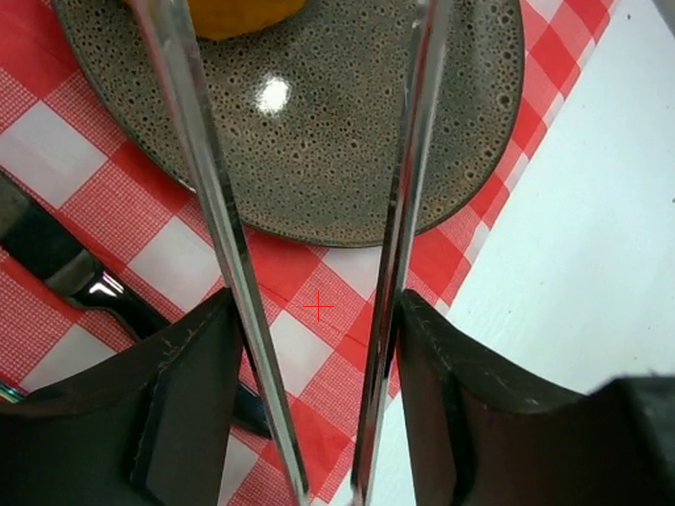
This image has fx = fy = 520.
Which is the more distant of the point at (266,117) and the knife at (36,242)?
the point at (266,117)
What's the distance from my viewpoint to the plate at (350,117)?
253 mm
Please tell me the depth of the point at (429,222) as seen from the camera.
256 mm
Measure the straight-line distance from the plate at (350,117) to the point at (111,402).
206 mm
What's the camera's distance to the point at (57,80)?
195 mm
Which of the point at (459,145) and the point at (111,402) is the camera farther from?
the point at (459,145)
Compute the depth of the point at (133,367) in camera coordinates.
89 mm
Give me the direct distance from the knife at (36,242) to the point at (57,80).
62 mm
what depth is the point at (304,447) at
238 mm
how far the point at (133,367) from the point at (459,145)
226 mm
